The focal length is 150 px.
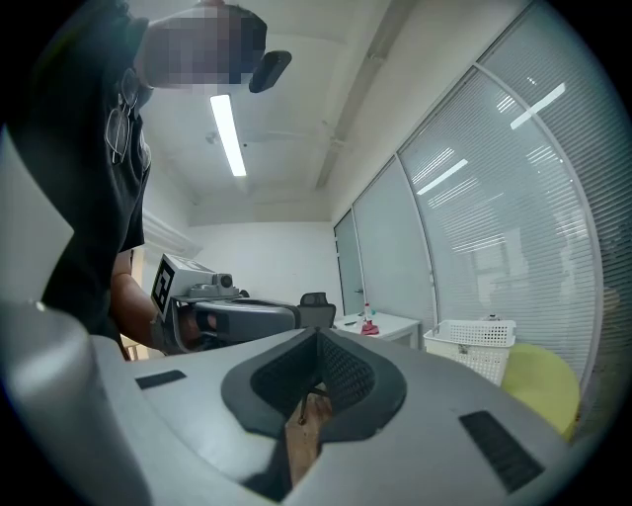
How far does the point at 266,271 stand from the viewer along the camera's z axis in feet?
8.868

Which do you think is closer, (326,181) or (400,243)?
(400,243)

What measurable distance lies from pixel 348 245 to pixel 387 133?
67.49 inches

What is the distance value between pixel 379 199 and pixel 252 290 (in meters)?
2.518

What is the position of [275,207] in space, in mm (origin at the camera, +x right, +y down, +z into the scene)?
(-874, -962, 3000)

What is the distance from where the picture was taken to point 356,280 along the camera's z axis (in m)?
2.246

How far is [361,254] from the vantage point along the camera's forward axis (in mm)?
2087

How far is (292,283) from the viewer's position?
275.2 cm

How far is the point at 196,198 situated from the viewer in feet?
8.725

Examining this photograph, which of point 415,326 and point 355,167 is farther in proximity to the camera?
point 355,167

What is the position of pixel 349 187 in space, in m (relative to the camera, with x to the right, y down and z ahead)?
(0.530, -1.075, 2.303)

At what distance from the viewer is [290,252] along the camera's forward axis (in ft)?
9.391

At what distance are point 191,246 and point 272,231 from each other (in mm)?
1558

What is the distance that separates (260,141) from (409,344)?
3.245 m

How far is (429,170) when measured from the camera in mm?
951

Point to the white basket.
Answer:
[481,341]

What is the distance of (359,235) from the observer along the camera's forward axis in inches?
83.26

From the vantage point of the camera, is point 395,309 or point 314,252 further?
point 314,252
